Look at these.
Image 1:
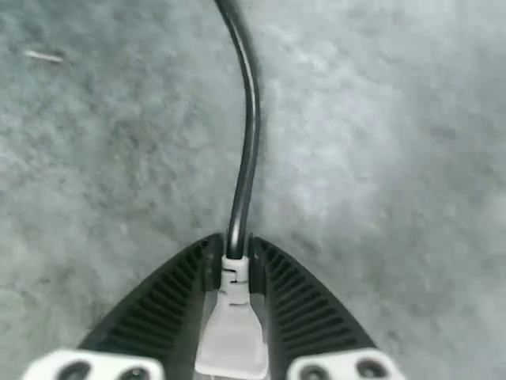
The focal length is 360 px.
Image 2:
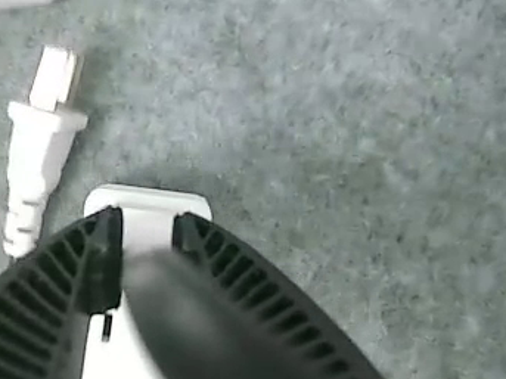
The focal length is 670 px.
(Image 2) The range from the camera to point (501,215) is 0.194 metres.
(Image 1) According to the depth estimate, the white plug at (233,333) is 0.125 metres from the camera.
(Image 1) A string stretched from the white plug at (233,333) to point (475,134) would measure 0.122 metres.
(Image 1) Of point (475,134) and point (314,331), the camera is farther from point (475,134).
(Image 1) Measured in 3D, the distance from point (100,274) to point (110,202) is 0.029 metres.
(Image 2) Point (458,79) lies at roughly 0.196 metres from the camera.
